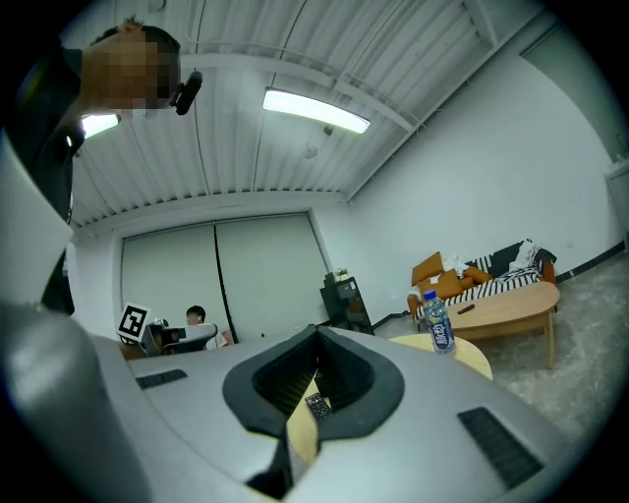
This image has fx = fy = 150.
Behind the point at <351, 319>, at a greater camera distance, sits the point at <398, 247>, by 0.67 meters.
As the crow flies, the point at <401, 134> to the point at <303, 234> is 2.41 meters.
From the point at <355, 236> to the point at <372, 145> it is 1.72 meters.
